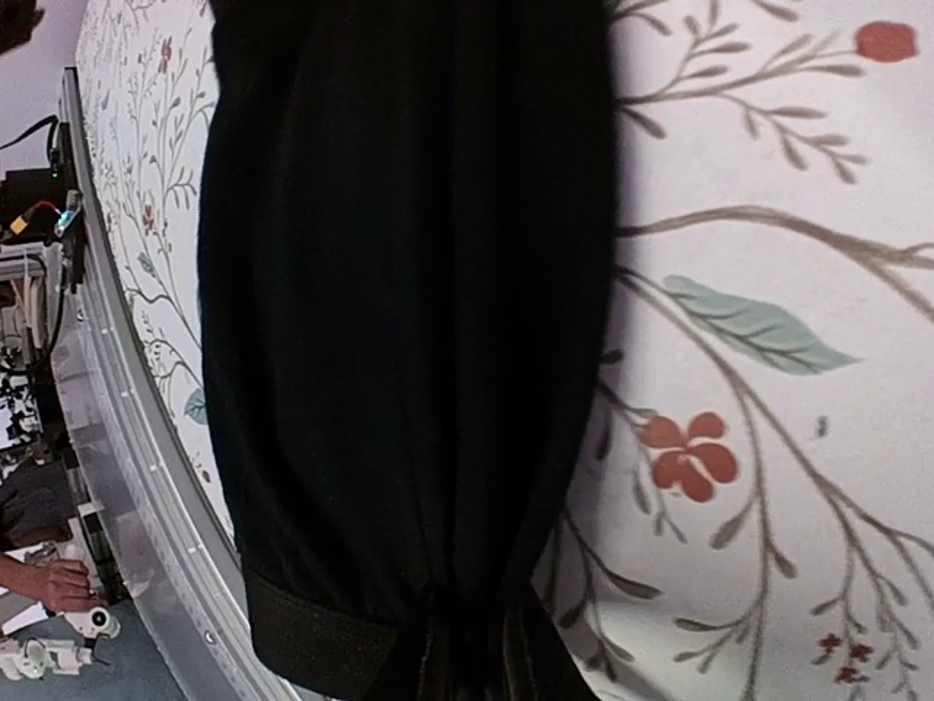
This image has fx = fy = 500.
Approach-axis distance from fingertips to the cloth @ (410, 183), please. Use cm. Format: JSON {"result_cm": 2.1}
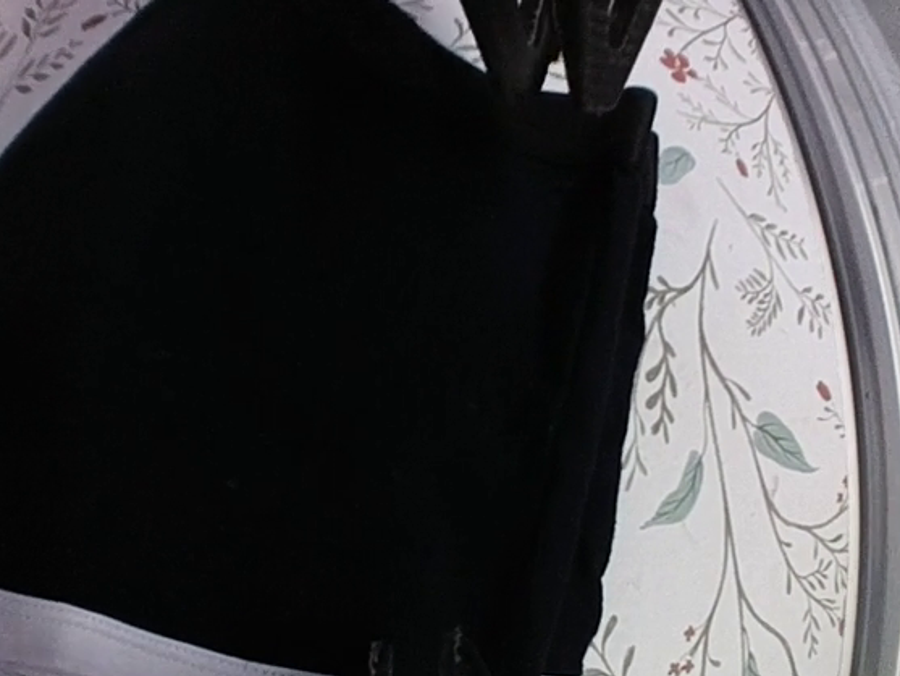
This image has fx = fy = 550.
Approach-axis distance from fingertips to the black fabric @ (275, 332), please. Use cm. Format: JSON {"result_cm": 5.4}
